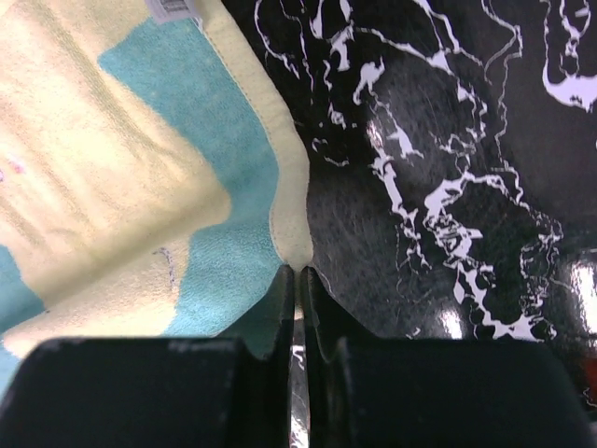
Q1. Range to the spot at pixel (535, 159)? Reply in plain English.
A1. Around 194 mm.

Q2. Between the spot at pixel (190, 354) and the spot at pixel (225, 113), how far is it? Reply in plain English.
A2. I get 173 mm.

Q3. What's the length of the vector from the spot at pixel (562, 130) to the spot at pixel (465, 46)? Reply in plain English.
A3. Straight line: 68 mm.

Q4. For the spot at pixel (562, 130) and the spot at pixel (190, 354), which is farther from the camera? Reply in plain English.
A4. The more distant is the spot at pixel (562, 130).

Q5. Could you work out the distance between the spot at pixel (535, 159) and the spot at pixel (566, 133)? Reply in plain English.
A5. My estimate is 18 mm.

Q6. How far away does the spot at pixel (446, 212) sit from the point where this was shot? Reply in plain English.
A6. I'd say 211 mm.

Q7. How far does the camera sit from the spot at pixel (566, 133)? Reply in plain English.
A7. Around 187 mm.

